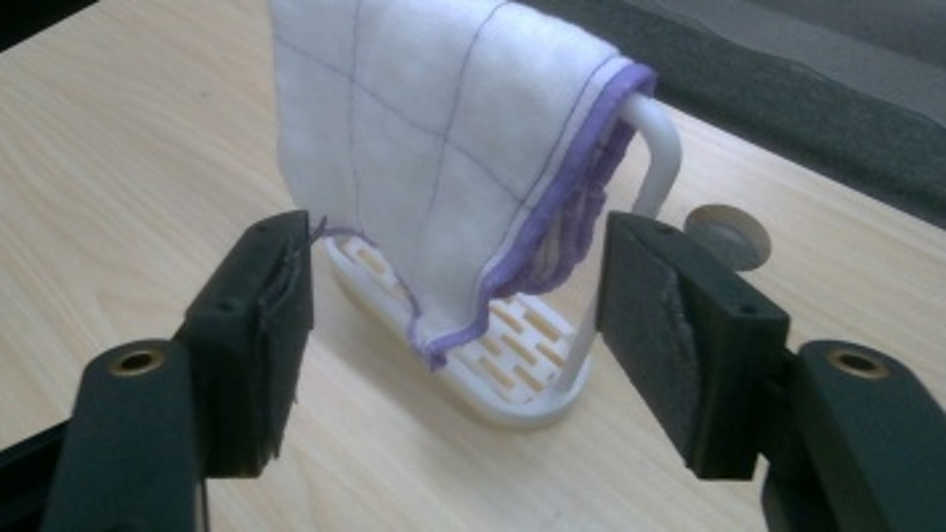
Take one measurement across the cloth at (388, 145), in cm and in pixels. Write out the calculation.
Actual size: about 13.1 cm
Edge pixels: (276, 97), (591, 234)
Size in the image = sqrt((591 - 276)^2 + (234 - 97)^2) = 344 px
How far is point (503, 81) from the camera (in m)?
0.158
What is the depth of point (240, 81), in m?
0.457
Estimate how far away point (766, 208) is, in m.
0.358
